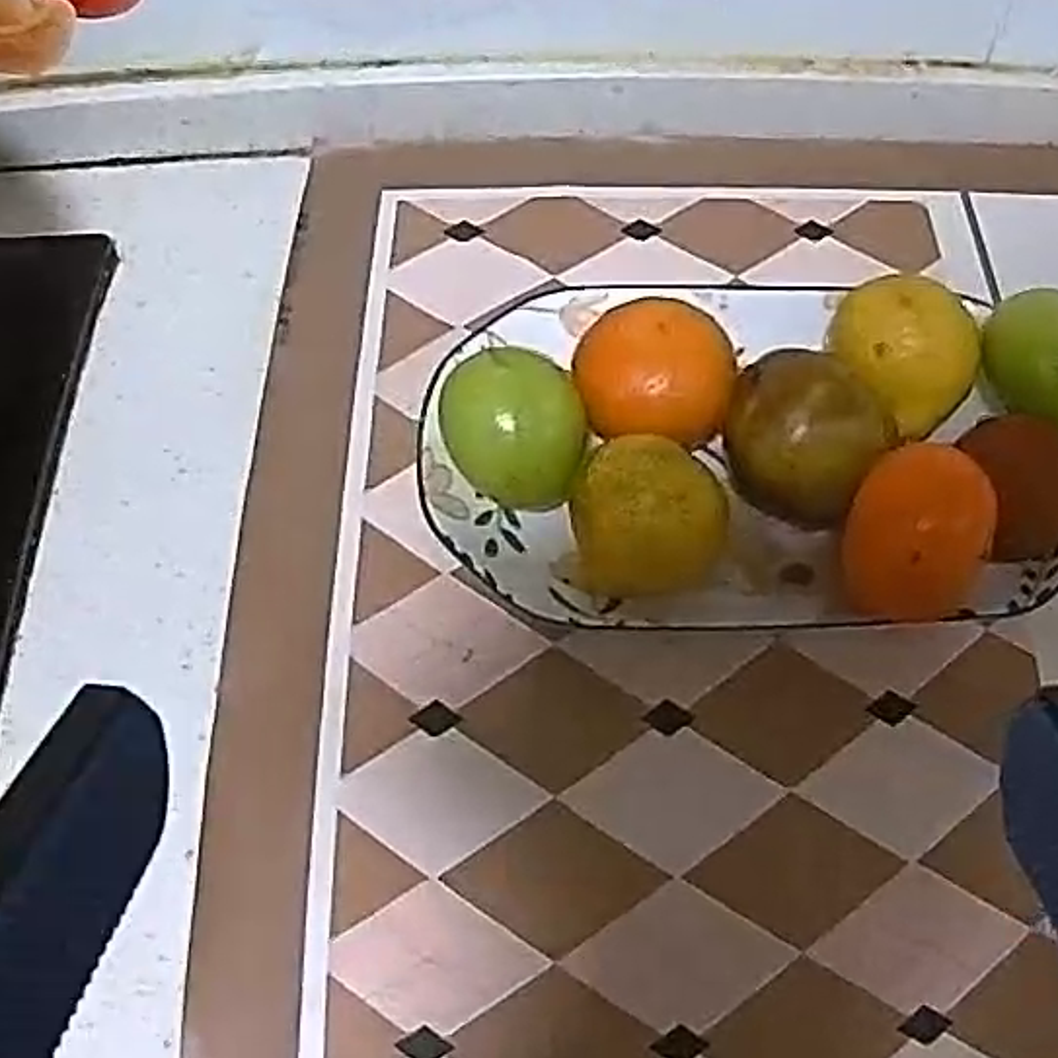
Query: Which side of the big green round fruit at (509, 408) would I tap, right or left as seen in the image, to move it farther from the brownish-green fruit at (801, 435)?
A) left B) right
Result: B) right
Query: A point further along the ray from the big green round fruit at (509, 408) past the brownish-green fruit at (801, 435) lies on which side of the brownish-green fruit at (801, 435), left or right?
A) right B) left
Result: A) right
